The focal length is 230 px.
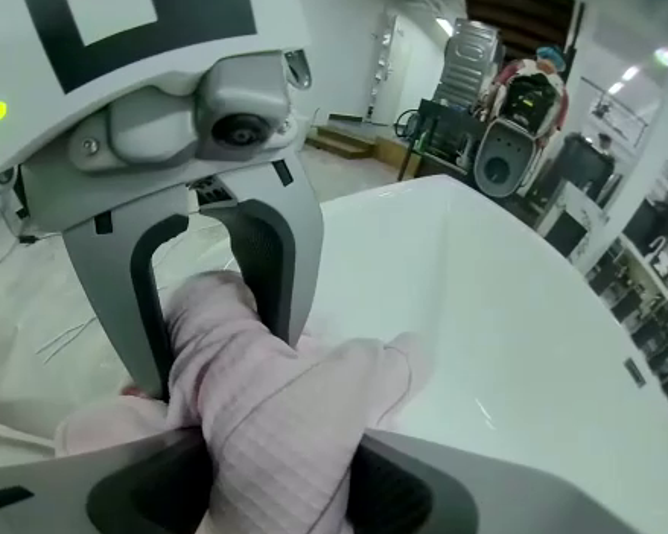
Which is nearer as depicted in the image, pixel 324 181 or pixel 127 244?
pixel 127 244

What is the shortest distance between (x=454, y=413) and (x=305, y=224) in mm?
781

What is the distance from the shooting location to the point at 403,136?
3422 mm

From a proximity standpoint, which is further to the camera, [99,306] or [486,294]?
[486,294]

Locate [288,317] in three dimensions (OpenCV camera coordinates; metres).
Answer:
(-0.024, 0.027, 0.121)

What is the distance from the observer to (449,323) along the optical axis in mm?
627

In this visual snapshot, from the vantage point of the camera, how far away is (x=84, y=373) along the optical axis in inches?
19.66

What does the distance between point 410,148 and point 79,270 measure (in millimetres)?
2950

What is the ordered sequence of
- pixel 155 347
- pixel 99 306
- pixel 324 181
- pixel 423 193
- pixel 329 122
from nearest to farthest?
1. pixel 99 306
2. pixel 155 347
3. pixel 423 193
4. pixel 324 181
5. pixel 329 122

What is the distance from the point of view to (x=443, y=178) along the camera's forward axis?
597mm

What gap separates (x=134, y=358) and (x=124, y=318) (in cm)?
2.0

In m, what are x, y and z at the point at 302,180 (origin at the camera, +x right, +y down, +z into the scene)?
(-0.014, -0.041, 0.108)

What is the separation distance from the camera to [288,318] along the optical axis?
121mm

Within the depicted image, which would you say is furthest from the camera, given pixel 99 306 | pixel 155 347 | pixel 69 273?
pixel 69 273

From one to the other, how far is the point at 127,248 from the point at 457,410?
33.40 inches

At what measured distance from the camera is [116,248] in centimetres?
5.9

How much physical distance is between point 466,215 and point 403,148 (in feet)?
8.459

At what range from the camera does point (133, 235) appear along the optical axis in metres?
0.062

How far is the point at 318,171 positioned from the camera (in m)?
2.323

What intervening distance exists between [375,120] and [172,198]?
16.106ft

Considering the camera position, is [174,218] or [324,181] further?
[324,181]

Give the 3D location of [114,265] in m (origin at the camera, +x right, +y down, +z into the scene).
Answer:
(-0.076, -0.004, 0.059)

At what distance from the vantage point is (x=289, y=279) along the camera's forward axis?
115 mm
